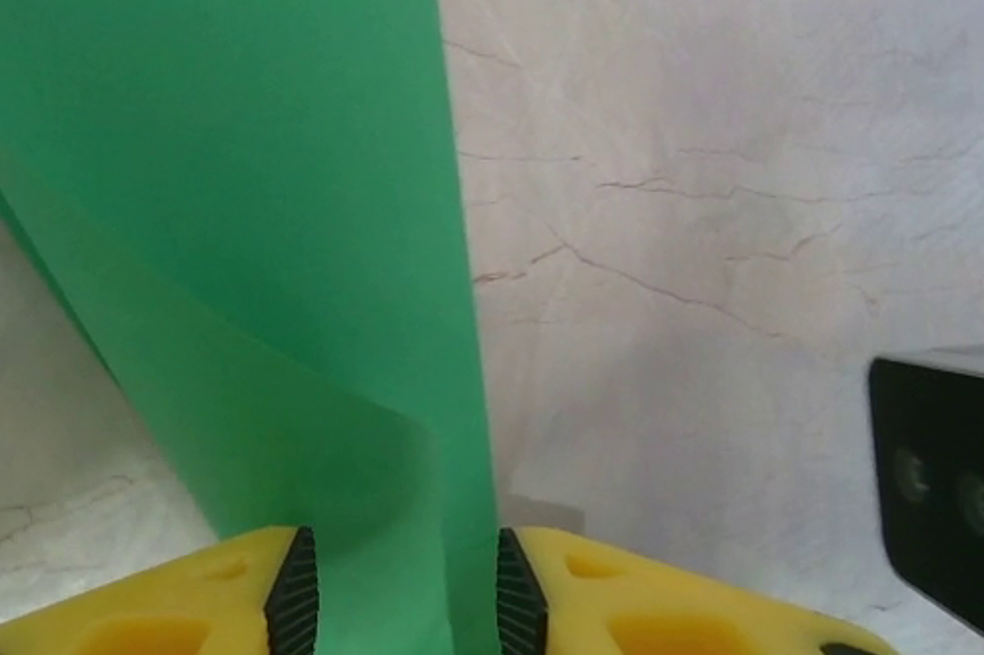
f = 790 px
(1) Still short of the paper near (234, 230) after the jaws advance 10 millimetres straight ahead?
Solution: yes
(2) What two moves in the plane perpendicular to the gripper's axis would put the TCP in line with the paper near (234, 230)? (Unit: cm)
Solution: You'd move 2.4 centimetres left and 2.9 centimetres up.
